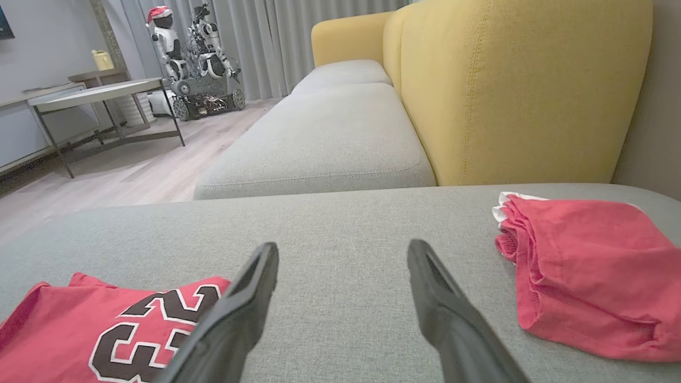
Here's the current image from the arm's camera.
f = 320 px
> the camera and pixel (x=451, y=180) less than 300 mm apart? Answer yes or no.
No.
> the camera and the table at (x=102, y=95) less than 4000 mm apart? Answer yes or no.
Yes.
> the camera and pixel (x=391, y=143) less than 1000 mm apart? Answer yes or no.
Yes.
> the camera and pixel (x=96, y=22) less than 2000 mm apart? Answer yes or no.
No.
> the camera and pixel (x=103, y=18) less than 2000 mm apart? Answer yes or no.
No.
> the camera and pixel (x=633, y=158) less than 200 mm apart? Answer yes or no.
No.
